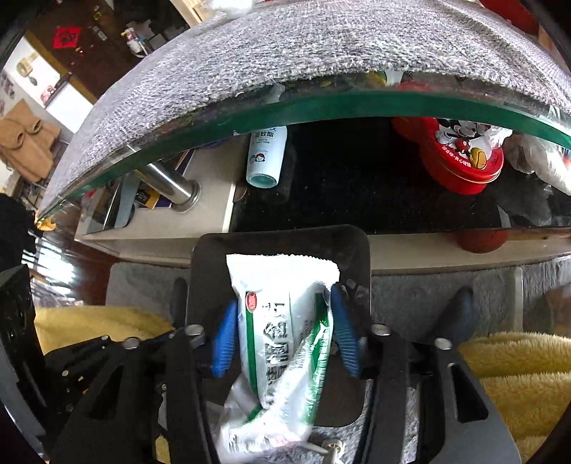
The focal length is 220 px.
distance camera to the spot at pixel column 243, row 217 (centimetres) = 25.8
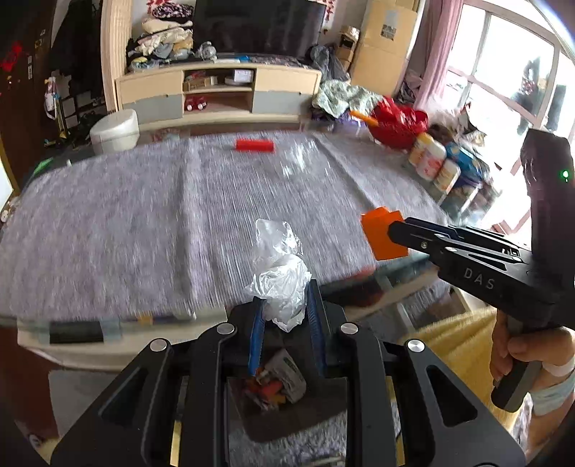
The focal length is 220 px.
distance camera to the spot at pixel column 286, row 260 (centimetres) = 12.3
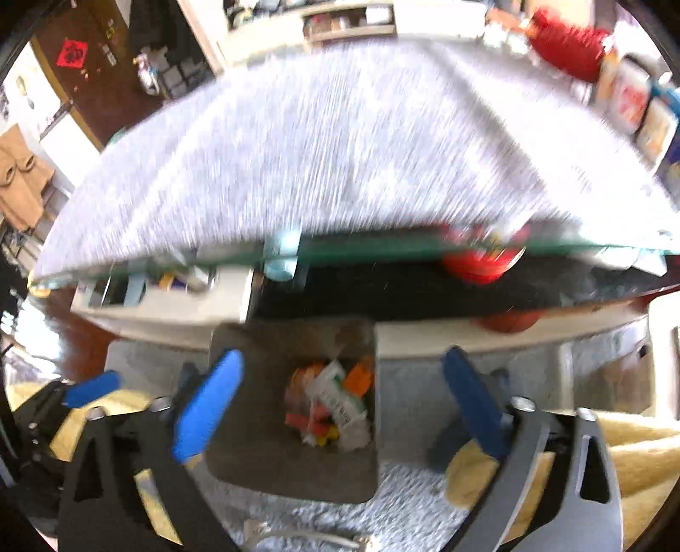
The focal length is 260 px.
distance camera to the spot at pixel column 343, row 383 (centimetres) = 40.8
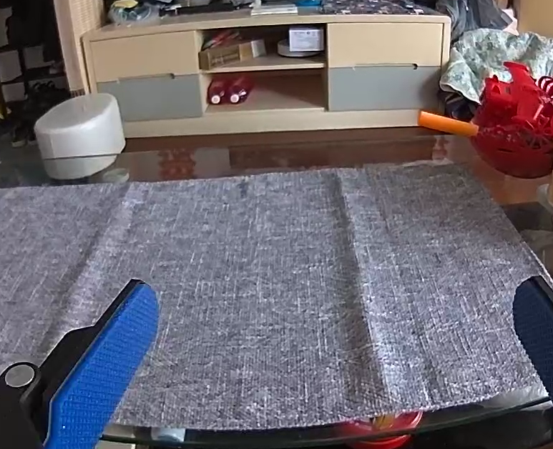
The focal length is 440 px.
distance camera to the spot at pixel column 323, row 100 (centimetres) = 173.4
